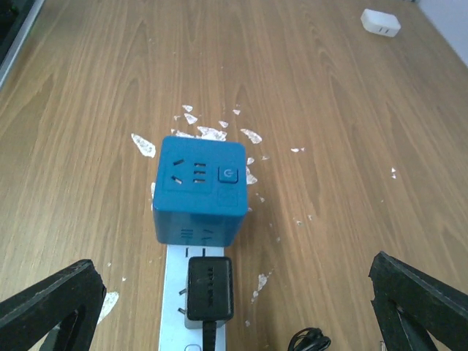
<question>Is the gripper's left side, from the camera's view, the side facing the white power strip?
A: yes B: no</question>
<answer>A</answer>
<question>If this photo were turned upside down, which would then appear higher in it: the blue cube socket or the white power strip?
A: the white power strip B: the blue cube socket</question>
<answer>A</answer>
